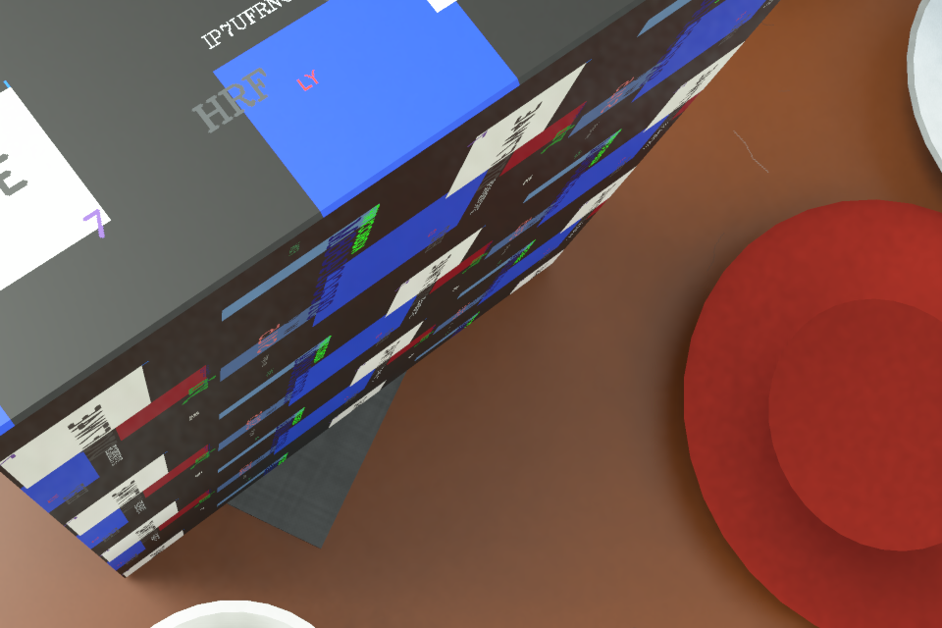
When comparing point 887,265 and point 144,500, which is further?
point 887,265

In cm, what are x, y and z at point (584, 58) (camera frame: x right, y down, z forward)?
(1.8, -4.0, 20.4)

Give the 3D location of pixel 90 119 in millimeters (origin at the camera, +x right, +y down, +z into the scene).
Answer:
(-52, -26, 175)

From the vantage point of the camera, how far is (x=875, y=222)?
510 millimetres

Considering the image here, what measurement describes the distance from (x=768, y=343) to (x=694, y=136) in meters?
0.090

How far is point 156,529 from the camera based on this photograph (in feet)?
1.216

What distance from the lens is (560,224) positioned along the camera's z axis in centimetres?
39.1

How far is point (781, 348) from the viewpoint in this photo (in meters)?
0.498

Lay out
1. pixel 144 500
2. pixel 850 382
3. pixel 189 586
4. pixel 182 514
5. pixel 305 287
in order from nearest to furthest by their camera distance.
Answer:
1. pixel 305 287
2. pixel 144 500
3. pixel 182 514
4. pixel 189 586
5. pixel 850 382

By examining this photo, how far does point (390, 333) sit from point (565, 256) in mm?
168

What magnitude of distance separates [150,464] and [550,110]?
110 millimetres

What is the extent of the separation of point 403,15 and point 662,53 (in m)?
0.077

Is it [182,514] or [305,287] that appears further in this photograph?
[182,514]

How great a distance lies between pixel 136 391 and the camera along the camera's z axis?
19.4 cm

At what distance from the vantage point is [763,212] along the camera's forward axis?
517 millimetres

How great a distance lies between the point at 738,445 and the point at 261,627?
0.658ft

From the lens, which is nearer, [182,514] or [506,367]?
[182,514]

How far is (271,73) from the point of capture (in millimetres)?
182

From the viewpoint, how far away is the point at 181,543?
1.451 ft

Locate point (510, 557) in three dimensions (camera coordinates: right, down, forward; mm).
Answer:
(14, 87, 463)

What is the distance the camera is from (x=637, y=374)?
1.606 ft

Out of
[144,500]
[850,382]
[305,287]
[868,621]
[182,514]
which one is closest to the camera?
[305,287]

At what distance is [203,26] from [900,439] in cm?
38.7
